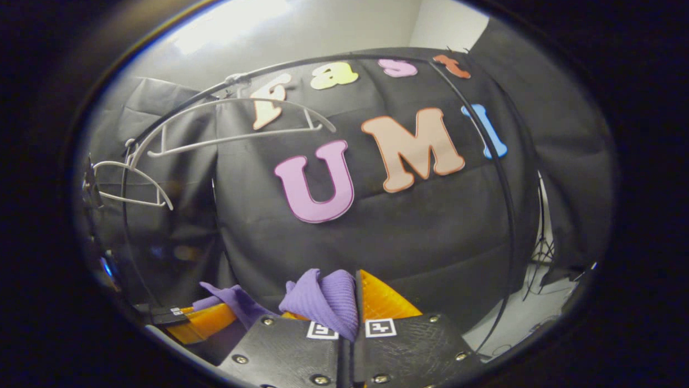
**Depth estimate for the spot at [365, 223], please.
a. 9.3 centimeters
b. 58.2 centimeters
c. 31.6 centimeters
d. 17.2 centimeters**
b

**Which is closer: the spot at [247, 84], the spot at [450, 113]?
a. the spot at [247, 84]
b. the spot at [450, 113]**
b

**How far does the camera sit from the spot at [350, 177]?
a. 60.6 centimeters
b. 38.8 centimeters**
a

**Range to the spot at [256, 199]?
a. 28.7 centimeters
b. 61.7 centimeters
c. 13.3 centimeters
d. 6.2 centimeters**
b

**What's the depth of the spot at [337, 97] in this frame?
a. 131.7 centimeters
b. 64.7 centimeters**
b

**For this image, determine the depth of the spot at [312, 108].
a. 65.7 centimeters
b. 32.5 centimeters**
a

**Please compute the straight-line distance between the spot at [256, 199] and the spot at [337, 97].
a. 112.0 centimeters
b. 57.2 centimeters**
b

